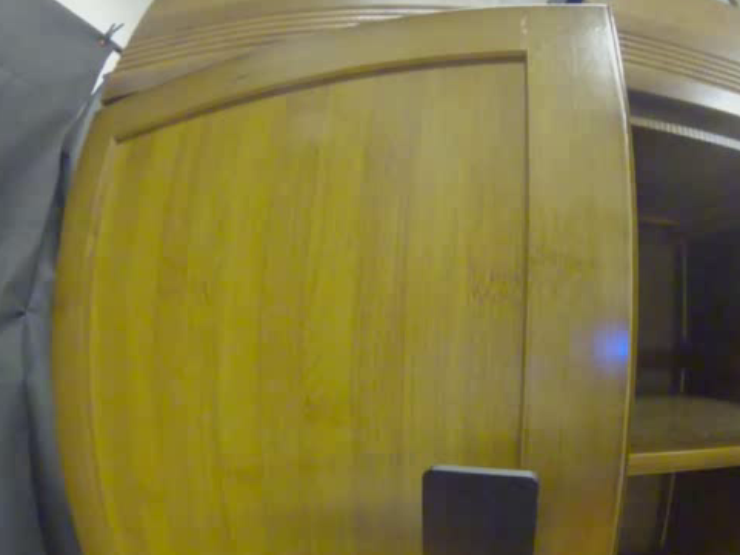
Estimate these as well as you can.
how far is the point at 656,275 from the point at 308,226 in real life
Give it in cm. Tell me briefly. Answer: About 57.1 cm.
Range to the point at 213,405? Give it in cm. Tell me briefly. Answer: I'd estimate 21.5 cm.
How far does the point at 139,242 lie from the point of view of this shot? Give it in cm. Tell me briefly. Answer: Roughly 25.1 cm.
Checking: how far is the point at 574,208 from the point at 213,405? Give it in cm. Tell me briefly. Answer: It's about 18.1 cm.
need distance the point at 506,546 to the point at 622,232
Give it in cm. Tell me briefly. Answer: Roughly 12.3 cm.
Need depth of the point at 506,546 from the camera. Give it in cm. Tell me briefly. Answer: I'd estimate 10.4 cm.
